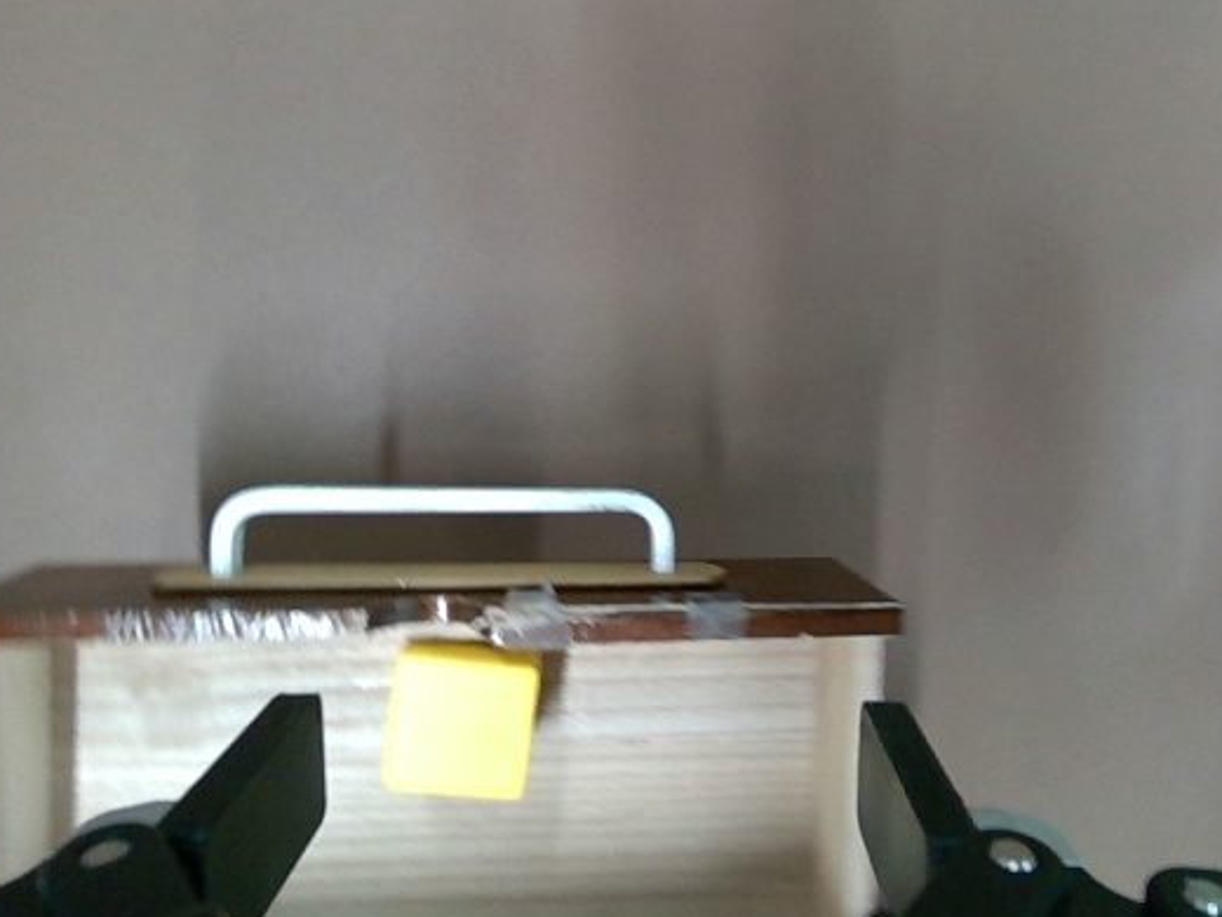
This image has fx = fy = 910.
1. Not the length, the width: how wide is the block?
0.053m.
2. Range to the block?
0.320m.
